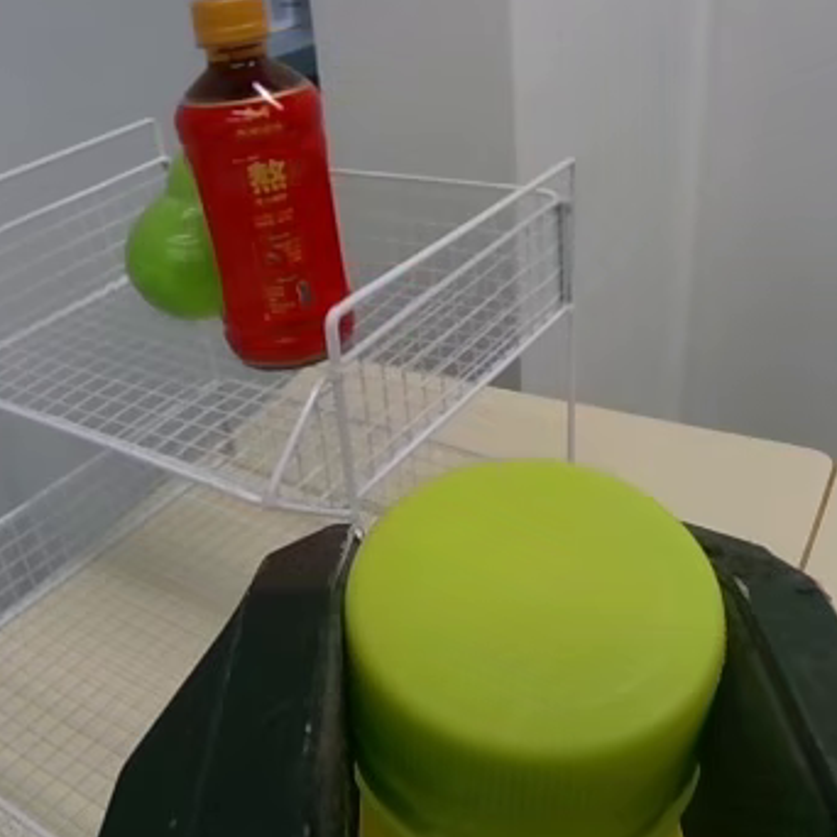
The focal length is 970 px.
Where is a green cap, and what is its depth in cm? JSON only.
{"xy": [534, 610], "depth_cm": 7.5}
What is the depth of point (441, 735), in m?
0.070
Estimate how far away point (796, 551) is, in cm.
52.4
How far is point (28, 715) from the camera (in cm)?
47.7
